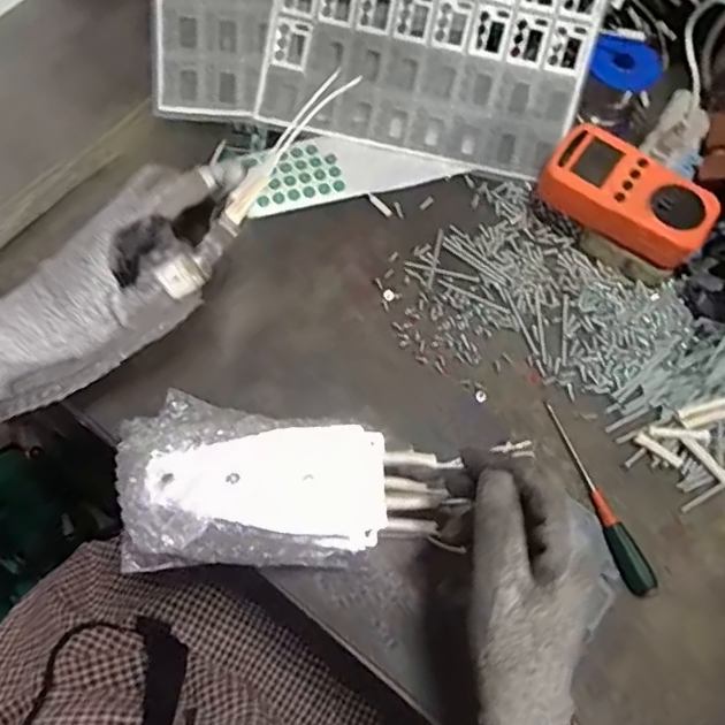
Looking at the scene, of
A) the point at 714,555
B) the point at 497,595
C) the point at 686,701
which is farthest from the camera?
the point at 714,555

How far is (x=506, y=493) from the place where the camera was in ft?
1.100

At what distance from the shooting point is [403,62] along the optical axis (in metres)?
0.546

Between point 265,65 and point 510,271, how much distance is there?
0.265m

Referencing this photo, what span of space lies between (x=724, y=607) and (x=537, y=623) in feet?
0.715

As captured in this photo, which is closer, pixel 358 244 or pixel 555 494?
pixel 555 494

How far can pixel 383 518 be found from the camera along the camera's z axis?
410 millimetres

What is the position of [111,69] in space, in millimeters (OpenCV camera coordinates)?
(-225, -262, 587)

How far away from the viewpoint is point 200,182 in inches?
14.80

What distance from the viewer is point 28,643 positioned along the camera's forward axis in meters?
0.578

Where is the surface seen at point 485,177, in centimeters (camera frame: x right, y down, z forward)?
(10.5, -15.9, 56.4)

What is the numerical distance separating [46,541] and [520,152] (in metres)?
0.888

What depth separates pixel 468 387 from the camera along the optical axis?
1.636 ft

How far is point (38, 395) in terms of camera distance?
416mm

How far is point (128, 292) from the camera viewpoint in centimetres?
36.5

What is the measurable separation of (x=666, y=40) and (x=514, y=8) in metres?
0.177

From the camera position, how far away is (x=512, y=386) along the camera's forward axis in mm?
501

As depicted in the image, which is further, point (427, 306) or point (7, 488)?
point (7, 488)

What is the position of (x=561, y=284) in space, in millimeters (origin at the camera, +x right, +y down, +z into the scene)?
(161, -63, 534)

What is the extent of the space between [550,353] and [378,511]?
198 mm

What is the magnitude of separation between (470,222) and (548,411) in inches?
6.71

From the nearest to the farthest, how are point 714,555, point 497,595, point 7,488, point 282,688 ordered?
point 497,595 → point 714,555 → point 282,688 → point 7,488

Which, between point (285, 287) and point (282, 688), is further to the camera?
point (282, 688)
